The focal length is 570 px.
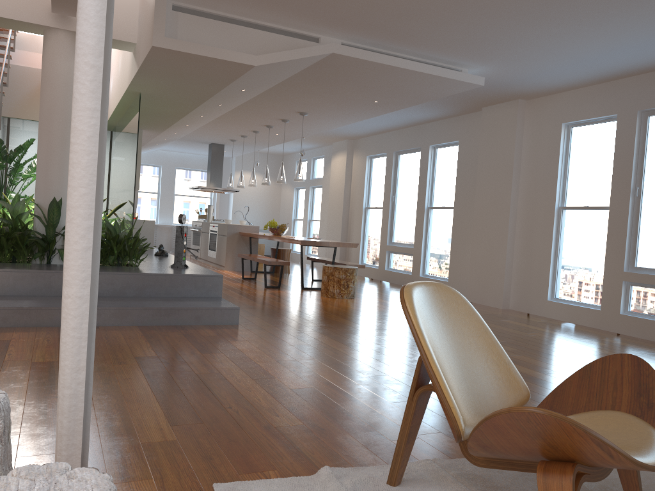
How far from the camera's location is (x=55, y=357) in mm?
3429

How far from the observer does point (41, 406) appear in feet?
8.45

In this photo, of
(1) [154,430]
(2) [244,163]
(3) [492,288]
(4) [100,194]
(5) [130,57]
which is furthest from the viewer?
(2) [244,163]

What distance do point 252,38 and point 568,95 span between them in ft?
12.7

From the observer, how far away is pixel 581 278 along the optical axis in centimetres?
651

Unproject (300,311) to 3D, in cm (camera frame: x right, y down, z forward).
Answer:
(-28, 69, 598)

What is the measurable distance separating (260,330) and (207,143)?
834 centimetres

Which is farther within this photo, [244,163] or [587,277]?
[244,163]

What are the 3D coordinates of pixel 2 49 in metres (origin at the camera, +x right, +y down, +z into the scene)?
(-4.69, -2.83, 8.19)

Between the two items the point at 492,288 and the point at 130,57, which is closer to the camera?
the point at 130,57

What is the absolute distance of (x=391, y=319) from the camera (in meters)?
5.85

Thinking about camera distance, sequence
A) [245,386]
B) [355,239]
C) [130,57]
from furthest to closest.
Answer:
[355,239]
[130,57]
[245,386]

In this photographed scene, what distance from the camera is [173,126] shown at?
881 cm

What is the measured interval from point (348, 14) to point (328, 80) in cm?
153

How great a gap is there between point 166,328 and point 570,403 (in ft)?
11.0

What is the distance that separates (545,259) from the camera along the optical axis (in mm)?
6888

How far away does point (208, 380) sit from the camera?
10.4 feet

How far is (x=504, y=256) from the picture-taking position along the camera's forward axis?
7349mm

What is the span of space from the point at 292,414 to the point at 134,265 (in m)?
3.63

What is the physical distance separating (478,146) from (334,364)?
531cm

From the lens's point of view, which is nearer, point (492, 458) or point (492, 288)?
point (492, 458)

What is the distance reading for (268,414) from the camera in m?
2.68

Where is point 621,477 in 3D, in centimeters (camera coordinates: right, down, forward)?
(96, 76, 186)
